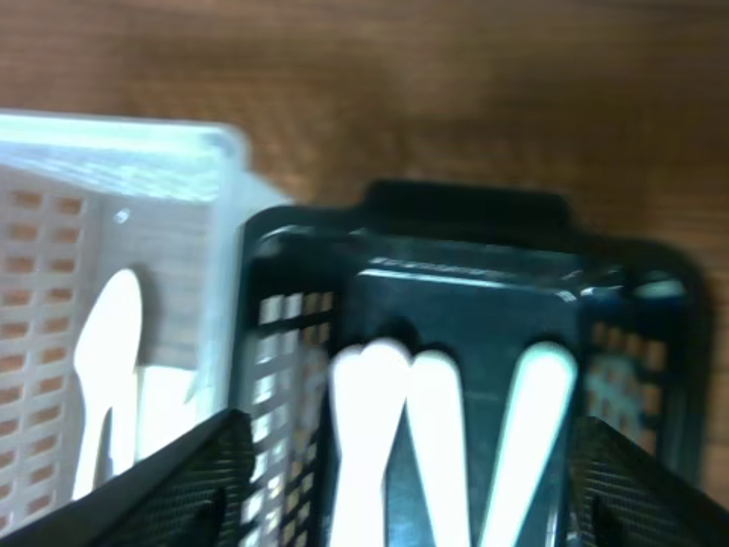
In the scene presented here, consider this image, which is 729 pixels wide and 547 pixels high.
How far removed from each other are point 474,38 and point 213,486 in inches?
7.86

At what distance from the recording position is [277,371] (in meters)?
0.161

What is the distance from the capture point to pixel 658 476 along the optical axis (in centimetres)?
6.7

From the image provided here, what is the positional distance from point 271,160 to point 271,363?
0.107 m

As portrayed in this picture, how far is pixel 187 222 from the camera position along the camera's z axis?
0.770 ft

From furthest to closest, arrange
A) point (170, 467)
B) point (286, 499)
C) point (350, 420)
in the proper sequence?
point (350, 420)
point (286, 499)
point (170, 467)

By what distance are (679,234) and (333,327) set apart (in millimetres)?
149

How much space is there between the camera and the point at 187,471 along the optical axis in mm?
75

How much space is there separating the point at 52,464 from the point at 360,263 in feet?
0.571

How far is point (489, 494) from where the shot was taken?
204mm

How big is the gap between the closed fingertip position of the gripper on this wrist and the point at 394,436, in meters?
0.122

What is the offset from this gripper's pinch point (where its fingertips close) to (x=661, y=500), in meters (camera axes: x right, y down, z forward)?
(0.031, -0.004, -0.033)

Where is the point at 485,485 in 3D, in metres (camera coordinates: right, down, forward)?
(0.051, 0.090, 0.204)

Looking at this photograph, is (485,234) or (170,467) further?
(485,234)

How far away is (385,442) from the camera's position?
0.685 feet

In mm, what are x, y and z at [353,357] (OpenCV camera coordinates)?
(-4, 36, 210)

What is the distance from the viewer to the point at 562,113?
0.201 metres

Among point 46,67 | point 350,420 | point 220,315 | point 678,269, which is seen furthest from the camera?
point 46,67

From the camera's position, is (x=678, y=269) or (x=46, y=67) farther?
(x=46, y=67)

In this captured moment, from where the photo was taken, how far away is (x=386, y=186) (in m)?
0.129

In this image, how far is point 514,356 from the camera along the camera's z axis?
0.663ft

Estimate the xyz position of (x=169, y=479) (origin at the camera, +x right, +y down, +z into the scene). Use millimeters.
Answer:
(-28, 29, 72)

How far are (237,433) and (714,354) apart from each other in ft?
0.369

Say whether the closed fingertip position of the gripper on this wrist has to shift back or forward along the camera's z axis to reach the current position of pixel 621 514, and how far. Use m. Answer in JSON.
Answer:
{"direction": "back", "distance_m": 0.023}

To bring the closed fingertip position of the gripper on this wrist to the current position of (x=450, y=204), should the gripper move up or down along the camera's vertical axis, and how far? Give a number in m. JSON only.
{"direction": "up", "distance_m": 0.052}

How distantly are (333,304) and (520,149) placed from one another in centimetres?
10.2

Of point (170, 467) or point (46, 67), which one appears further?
point (46, 67)
